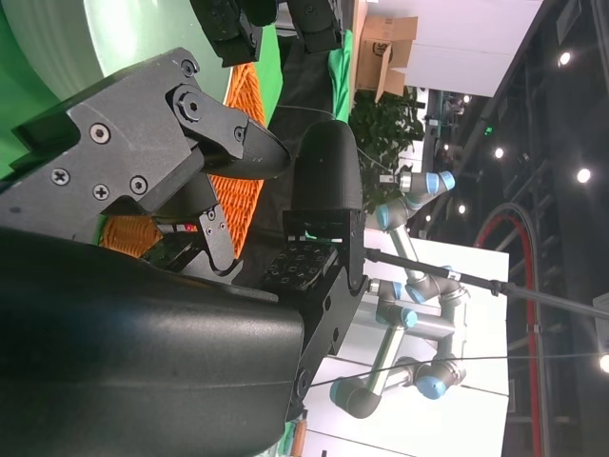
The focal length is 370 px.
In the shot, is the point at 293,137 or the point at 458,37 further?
the point at 458,37

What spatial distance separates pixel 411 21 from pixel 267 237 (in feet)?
6.371

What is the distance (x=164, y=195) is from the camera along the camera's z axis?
0.105 metres

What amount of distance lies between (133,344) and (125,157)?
5.2cm

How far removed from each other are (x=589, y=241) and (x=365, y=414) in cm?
328.9

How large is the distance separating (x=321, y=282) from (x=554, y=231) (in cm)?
494.8

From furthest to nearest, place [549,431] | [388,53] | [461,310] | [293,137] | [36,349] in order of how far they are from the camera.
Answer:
[549,431] > [388,53] > [461,310] > [293,137] > [36,349]

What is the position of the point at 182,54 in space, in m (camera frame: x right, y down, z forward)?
(-0.038, -0.052, 0.111)

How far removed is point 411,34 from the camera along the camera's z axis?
219.9cm

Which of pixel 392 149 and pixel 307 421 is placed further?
pixel 392 149

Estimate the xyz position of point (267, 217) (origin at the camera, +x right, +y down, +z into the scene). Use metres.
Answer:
(-0.110, -0.026, 1.001)

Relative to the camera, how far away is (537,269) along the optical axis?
13.495 feet

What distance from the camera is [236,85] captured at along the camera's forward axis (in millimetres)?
396

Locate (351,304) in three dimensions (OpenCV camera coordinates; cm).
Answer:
(1.8, 3.2, 15.3)

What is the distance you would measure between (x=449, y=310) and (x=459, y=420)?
581 mm

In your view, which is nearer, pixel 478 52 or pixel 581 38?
pixel 478 52

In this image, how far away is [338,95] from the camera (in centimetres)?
121.9

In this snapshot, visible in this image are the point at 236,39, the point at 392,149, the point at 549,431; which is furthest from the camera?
the point at 392,149

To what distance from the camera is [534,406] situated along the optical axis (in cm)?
379.4

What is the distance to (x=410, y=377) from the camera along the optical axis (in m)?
1.674

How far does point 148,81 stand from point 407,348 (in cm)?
188.7

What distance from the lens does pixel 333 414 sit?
6.251 ft

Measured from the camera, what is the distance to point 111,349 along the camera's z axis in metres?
0.062
